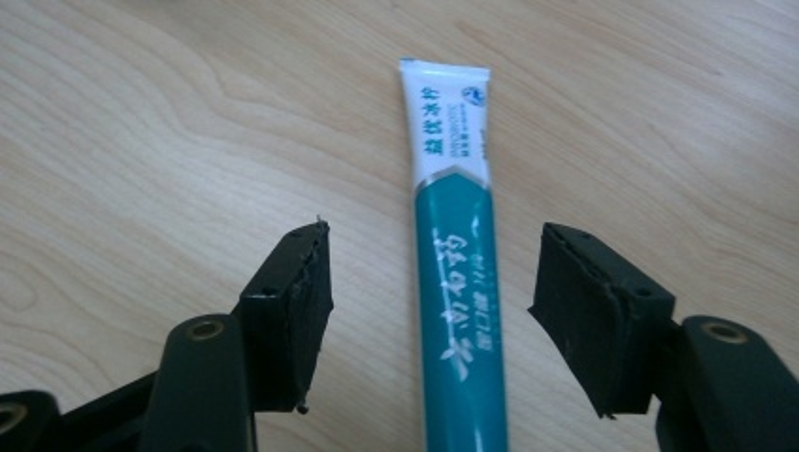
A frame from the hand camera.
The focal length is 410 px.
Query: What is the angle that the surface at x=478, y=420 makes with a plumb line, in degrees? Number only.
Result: 86
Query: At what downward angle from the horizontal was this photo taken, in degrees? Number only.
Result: 71
